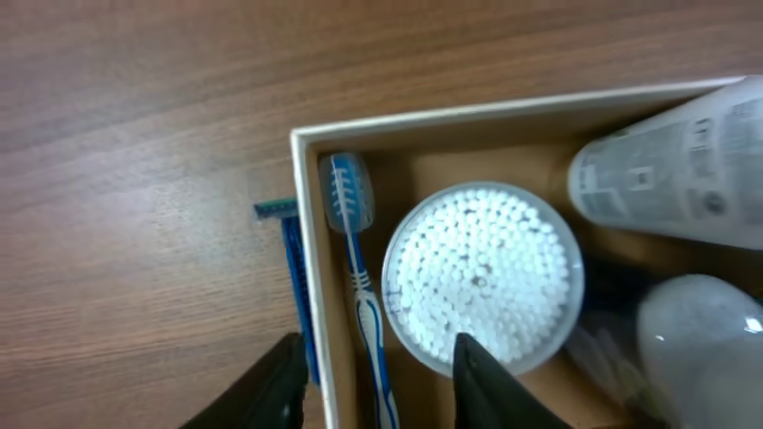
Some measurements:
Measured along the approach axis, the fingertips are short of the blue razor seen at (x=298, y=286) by 4.7 in.
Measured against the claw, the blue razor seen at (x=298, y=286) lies left.
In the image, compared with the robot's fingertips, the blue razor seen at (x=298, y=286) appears higher.
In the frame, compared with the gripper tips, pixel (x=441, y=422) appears lower.
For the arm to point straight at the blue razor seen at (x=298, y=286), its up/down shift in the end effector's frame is 2.7 in down.
